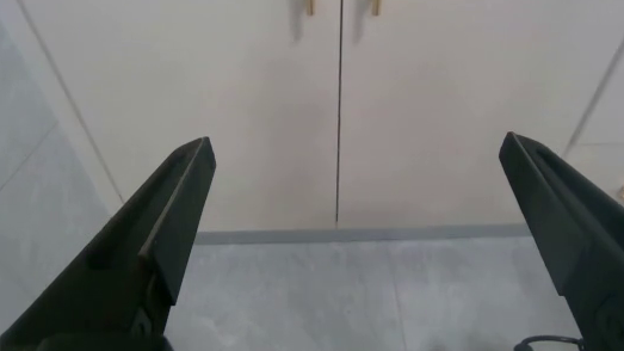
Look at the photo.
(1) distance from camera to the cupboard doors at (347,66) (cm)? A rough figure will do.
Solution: 55 cm
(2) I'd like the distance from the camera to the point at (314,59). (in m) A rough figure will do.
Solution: 0.54 m
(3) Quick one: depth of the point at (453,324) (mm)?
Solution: 808 mm
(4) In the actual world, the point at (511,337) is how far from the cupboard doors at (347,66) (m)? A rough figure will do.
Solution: 0.66 m
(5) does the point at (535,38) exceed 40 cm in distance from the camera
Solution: yes
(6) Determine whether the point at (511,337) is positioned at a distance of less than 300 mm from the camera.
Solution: no
